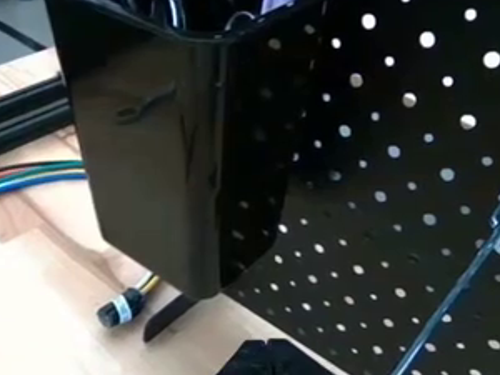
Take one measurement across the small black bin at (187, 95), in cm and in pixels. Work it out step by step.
True size ≈ 12.9 cm
Edges: (177, 286), (190, 5)
Size in pixels = sqrt((190 - 177)^2 + (286 - 5)^2) = 281 px
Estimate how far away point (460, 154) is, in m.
0.222
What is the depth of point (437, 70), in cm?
20.9
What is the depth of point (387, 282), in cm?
28.8
